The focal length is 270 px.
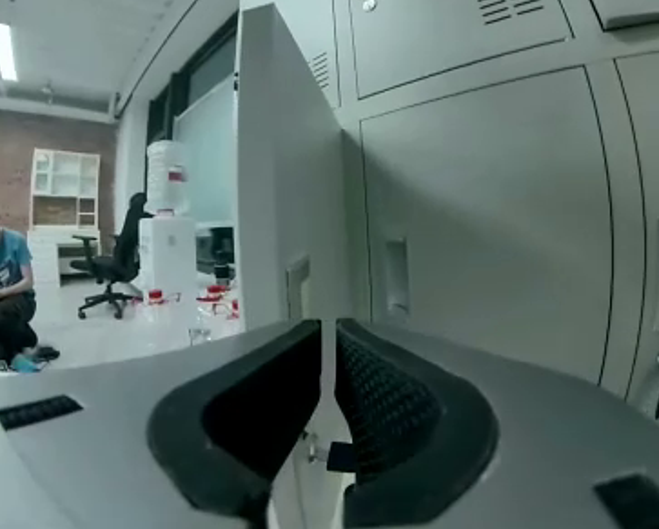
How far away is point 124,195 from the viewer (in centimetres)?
309.9

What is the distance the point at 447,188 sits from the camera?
27.0 centimetres

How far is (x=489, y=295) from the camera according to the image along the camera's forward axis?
0.267 m

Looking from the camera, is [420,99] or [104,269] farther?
[104,269]

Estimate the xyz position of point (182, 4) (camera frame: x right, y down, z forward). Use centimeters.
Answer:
(-131.7, -213.2, 148.3)

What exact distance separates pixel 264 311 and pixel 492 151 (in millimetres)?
252

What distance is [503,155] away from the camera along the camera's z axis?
0.738ft

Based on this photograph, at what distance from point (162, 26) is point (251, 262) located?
322.7 cm

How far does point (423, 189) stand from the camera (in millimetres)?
286

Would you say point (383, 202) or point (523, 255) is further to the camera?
point (383, 202)

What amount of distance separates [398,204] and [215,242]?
2.385m

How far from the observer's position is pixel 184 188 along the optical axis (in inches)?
60.83

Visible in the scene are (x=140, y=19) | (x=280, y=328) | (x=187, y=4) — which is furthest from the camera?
(x=140, y=19)

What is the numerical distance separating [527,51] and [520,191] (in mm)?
141

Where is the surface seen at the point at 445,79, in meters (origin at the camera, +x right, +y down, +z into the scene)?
(0.130, -0.194, 0.238)

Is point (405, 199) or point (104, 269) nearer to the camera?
point (405, 199)

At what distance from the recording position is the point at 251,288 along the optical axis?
0.133 metres

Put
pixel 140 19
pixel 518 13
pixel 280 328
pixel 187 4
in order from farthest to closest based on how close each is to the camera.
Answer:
pixel 140 19 → pixel 187 4 → pixel 518 13 → pixel 280 328

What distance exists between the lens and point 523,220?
0.752 feet

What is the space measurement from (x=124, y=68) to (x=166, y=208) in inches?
111.87

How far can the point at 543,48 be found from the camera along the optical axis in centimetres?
16.7

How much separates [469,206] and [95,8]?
3380mm

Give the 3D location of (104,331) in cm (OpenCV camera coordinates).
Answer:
(-179.0, 65.1, 191.9)
